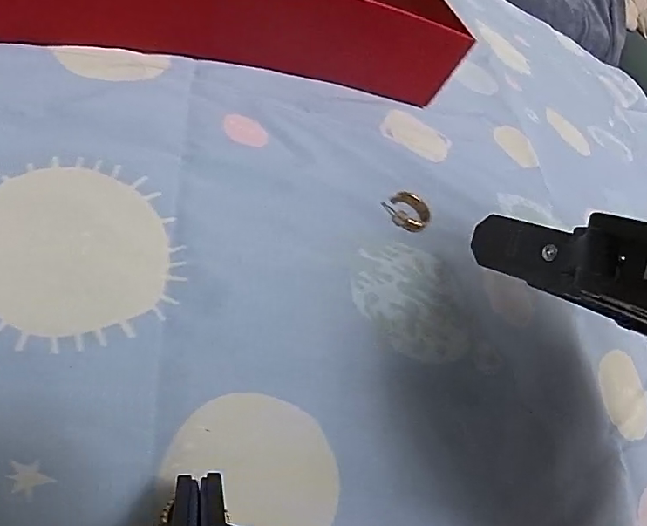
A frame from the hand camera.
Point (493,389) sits 19.0 centimeters from the camera.
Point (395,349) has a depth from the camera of 17.7 centimeters.
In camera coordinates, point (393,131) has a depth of 25.1 centimeters.
